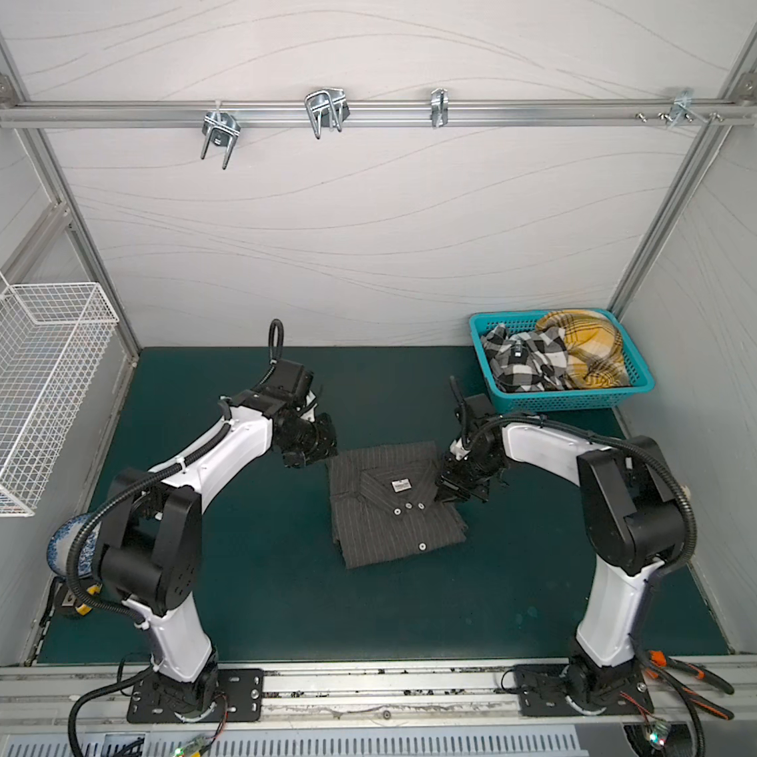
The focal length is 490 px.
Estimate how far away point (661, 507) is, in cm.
54.0
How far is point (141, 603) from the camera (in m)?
0.517
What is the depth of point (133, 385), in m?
1.178
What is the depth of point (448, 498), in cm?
89.7
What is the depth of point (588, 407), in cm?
109.3
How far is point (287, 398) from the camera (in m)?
0.746
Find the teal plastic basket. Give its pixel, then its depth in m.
(576, 359), 1.106 m
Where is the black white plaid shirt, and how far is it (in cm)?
(535, 359), 109.1 cm
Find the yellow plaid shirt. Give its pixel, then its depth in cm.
(595, 347), 109.3 cm
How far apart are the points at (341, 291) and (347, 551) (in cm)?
59.2
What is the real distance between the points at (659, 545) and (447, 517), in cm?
42.4
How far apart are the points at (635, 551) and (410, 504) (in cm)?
45.3
